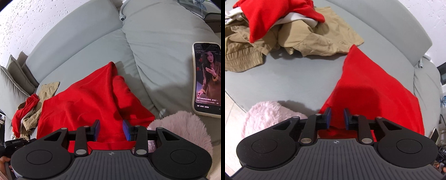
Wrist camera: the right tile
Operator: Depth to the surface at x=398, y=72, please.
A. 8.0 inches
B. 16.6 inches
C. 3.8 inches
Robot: B
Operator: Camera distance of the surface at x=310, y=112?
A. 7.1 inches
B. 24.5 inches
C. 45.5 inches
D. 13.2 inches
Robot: A
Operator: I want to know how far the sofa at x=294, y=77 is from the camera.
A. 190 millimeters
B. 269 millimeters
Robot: A
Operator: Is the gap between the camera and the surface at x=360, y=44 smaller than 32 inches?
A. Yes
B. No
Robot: A
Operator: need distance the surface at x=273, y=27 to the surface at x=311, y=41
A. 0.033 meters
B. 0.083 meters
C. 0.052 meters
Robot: B
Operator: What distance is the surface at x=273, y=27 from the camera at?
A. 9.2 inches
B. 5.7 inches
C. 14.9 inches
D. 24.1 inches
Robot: B
